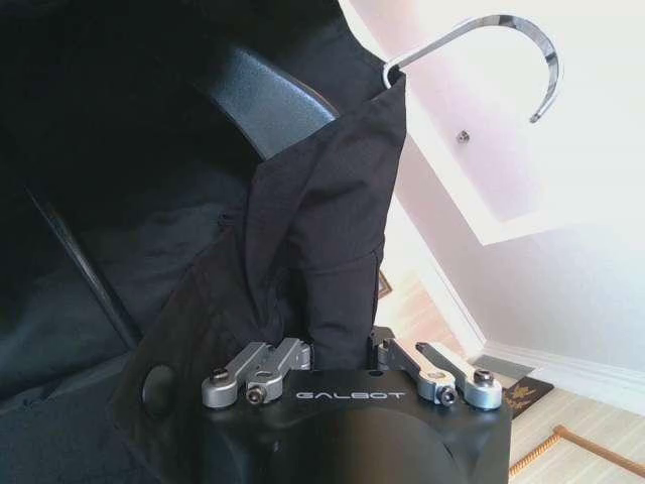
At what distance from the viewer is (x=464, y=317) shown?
12.632 ft

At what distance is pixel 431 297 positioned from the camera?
3845mm

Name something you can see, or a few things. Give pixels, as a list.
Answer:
- clothes hanger (272,101)

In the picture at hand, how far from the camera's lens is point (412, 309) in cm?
381.3
